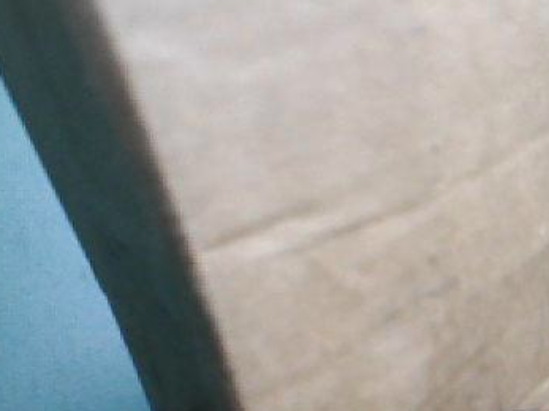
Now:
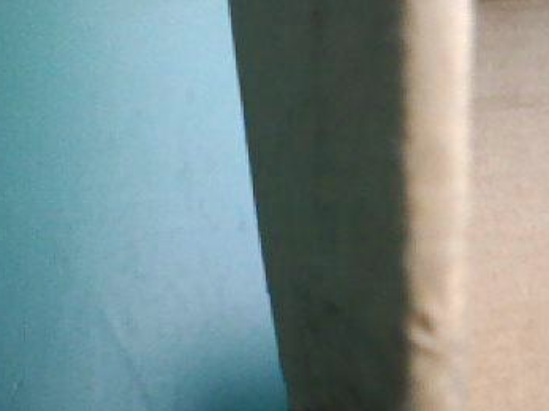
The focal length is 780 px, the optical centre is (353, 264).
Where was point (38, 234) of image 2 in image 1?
out of view
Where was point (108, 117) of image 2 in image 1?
out of view
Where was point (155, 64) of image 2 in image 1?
out of view
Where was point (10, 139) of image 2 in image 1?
out of view
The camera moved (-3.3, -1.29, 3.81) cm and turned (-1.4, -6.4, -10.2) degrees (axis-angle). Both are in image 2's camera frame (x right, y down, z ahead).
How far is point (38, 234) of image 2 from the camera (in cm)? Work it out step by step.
In image 1: out of view, so can't triangulate
Depth ≈ 29.7 cm
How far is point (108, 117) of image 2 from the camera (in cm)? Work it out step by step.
In image 1: out of view, so can't triangulate
Depth ≈ 32.5 cm
